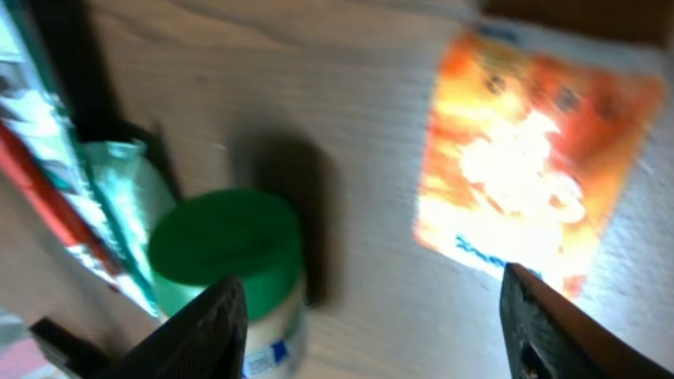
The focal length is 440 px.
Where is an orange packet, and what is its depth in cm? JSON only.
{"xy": [541, 117], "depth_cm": 10.3}
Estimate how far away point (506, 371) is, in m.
0.19
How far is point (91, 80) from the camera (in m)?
0.26
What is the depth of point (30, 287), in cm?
55.6
